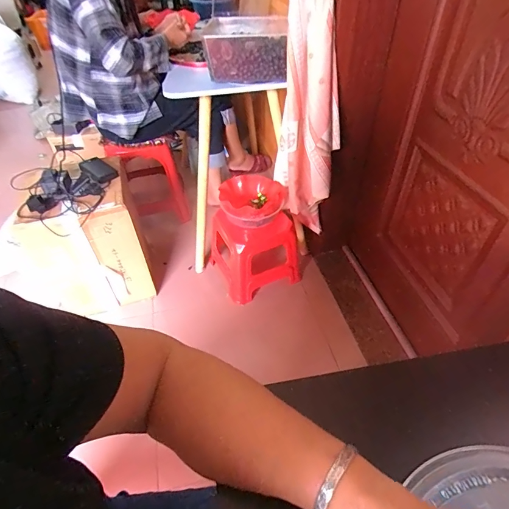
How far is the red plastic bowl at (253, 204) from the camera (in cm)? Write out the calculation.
Edge pixels: (219, 199), (286, 199)
Physical span ≈ 25.5 cm
Span in pixels = 286 - 219 = 67 px
Focal length ≈ 350 px
Distance = focal length * physical span / span in pixels = 350 * 25.5 / 67 = 133.2 cm
